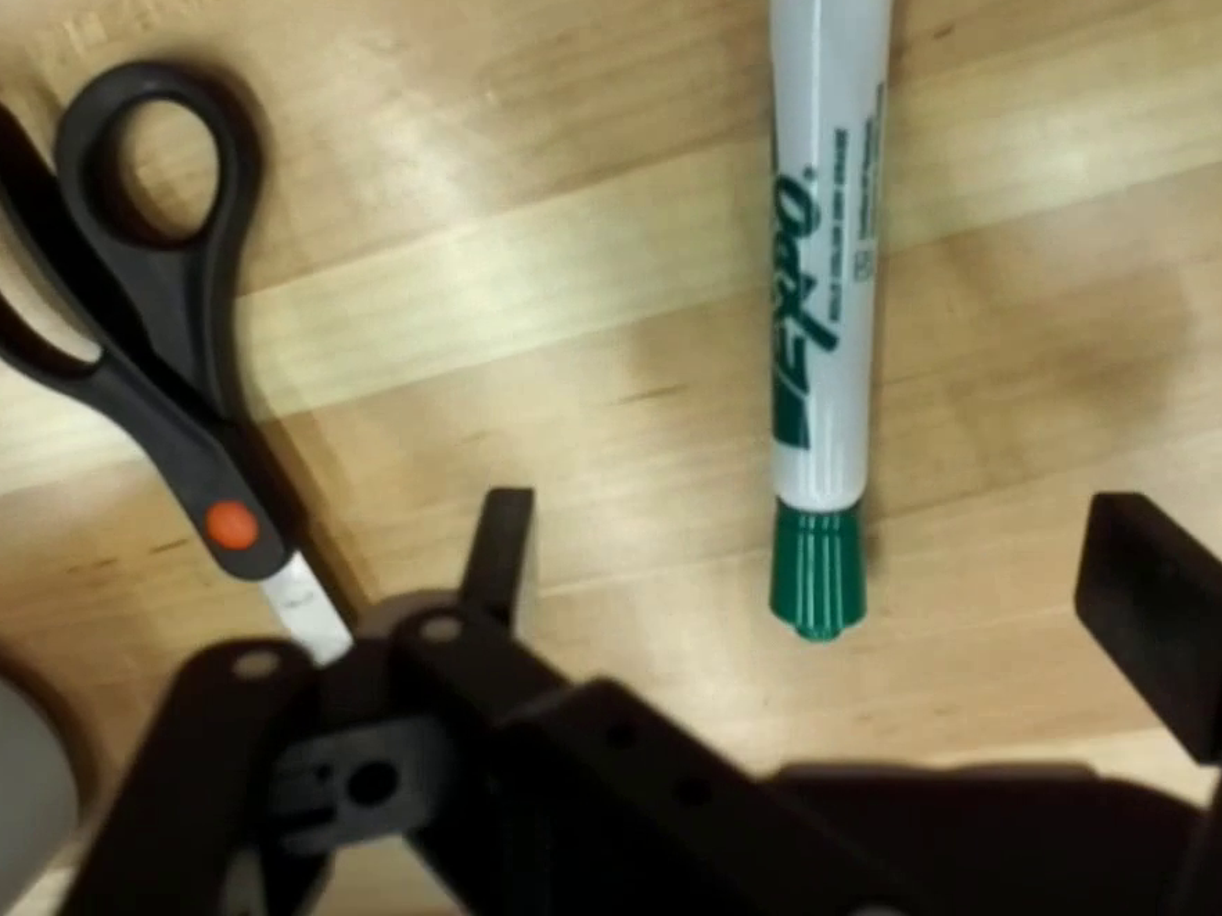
For a two-finger grasp, how wide is the green cap? (Unit: mm) -> 17 millimeters
What's the depth to the green cap? (Unit: mm) -> 187 millimeters
